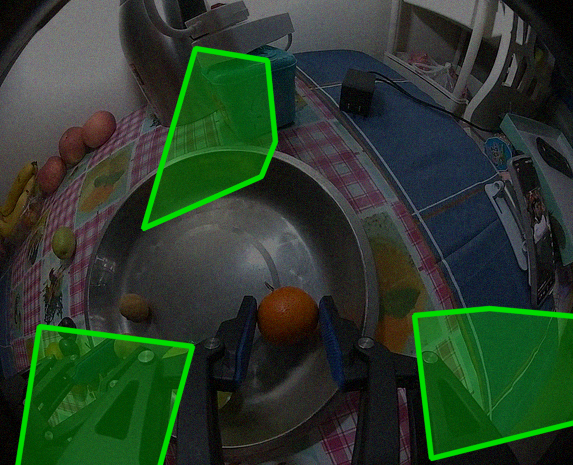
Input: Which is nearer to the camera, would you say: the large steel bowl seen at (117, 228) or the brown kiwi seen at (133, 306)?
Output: Between the large steel bowl seen at (117, 228) and the brown kiwi seen at (133, 306), the lens is nearest to the brown kiwi.
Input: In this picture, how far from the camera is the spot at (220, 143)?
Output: The camera sees the spot at (220, 143) at a depth of 21.9 cm.
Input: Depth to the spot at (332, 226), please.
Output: The camera sees the spot at (332, 226) at a depth of 14.6 cm.
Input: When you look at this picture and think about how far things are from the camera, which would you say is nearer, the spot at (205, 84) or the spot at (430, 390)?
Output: Looking at the spot at (205, 84) and the spot at (430, 390), the camera sits closer to the spot at (430, 390).
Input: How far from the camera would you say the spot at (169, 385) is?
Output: The spot at (169, 385) is at a depth of 6.1 cm.
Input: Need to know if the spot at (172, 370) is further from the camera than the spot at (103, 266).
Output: no
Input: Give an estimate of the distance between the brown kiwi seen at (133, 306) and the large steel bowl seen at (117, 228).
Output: The distance separating the brown kiwi seen at (133, 306) and the large steel bowl seen at (117, 228) is roughly 7.7 cm.
